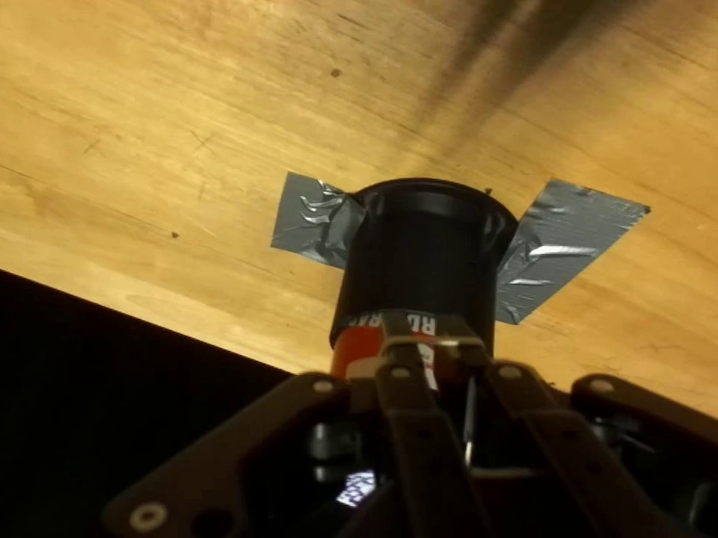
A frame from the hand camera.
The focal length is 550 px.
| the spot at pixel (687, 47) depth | 0.20m. |
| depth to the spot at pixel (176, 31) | 0.22m. |
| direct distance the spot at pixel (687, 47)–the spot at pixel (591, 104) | 0.04m. |
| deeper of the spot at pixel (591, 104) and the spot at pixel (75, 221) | The spot at pixel (75, 221). |
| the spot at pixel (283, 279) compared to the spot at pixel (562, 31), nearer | The spot at pixel (562, 31). |
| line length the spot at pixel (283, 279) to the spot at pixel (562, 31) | 0.23m. |
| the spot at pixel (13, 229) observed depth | 0.37m. |
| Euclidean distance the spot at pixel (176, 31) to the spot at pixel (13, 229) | 0.23m. |
